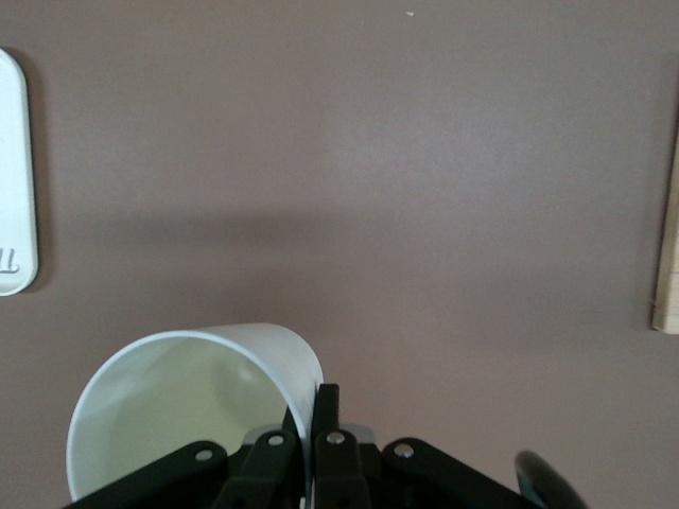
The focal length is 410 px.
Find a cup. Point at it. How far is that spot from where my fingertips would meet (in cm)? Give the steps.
Where the fingertips would meet: pixel (314, 405), depth ≈ 16.4 cm
Cup: pixel (180, 387), depth ≈ 17.7 cm
Forward = object depth - fingertip depth = 17.7 - 16.4 = 1.3 cm
Right of the fingertips ≈ -5.9 cm
Down from the fingertips ≈ -0.3 cm
Straight-line distance = √(forward² + right² + down²) = √(1.3² + (-5.9)² + (-0.3)²) = 6.0 cm
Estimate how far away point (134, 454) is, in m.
0.151
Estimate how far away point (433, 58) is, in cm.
34.2
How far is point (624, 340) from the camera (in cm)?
37.6
